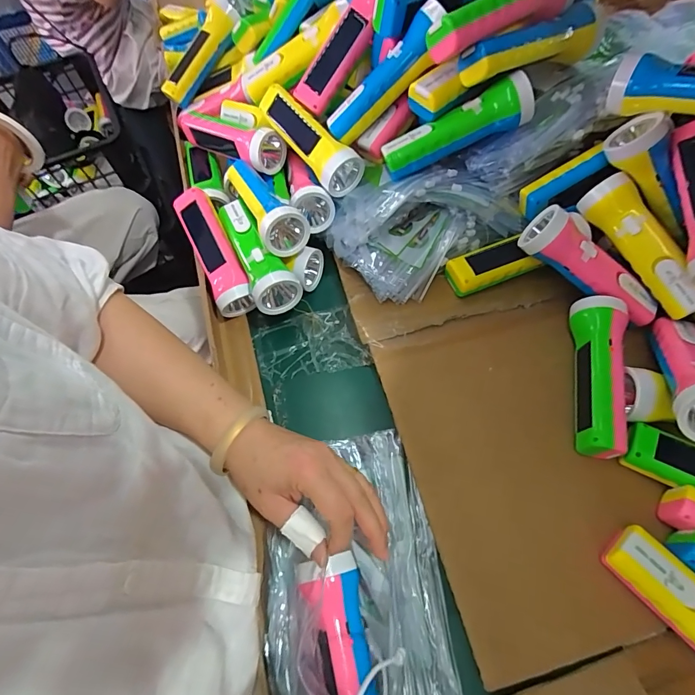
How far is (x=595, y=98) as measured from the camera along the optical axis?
42.4 centimetres

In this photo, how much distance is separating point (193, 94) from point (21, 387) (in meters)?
0.637

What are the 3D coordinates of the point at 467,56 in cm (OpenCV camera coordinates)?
(12.2, -29.7, 40.3)

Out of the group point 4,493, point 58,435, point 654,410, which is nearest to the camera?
point 4,493

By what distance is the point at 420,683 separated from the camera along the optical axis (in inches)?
12.57

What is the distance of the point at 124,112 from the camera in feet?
3.648

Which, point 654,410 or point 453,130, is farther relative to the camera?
point 453,130

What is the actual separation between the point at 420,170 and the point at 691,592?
460 mm

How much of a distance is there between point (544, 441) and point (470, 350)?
121 millimetres

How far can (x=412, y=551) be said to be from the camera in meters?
0.362

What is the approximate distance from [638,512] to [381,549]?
251 millimetres

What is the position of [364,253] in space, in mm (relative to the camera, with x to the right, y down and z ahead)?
(20, -111, 469)

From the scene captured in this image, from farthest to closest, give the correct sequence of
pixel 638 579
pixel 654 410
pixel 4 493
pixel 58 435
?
pixel 654 410 > pixel 638 579 > pixel 58 435 > pixel 4 493

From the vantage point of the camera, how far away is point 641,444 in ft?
1.198

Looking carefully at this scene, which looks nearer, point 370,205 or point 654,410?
point 654,410

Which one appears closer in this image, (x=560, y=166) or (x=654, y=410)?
(x=654, y=410)

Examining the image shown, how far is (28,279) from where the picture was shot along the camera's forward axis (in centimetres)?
25.8

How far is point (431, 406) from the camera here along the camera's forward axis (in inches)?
16.88

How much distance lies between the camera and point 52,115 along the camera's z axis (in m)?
0.921

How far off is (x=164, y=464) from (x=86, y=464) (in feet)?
0.204

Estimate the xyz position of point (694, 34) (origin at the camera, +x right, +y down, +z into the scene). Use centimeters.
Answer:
(44.1, -39.8, 50.3)

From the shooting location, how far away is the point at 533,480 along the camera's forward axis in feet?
1.289

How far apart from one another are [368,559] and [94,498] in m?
0.211
